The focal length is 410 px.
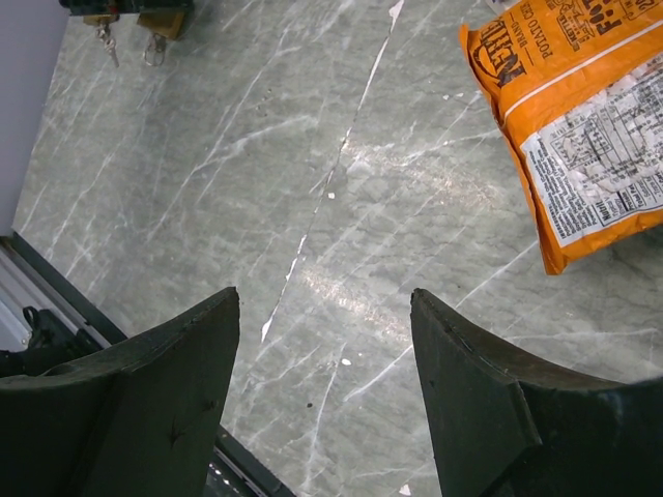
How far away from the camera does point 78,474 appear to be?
0.063m

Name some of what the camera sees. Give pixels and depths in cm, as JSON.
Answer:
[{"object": "orange snack bag", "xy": [580, 114], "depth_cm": 21.1}]

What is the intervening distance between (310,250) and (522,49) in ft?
0.721

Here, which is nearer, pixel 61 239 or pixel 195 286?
pixel 195 286

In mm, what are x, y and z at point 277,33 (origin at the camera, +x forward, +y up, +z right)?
(392, 206, -60)

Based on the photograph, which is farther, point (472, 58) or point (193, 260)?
point (193, 260)

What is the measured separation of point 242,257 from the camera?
401mm

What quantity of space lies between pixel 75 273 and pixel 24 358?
120 mm

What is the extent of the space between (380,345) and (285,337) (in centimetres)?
9.4

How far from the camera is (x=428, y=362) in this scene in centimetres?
12.0

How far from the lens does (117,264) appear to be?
0.496 metres

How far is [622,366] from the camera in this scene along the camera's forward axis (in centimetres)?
25.2

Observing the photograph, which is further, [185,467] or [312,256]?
[312,256]

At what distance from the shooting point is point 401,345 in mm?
320

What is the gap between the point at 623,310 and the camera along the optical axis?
253 mm

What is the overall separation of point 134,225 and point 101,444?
0.471 meters

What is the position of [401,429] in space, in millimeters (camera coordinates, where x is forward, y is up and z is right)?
(317, -143, 49)

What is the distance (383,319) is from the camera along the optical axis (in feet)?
1.077
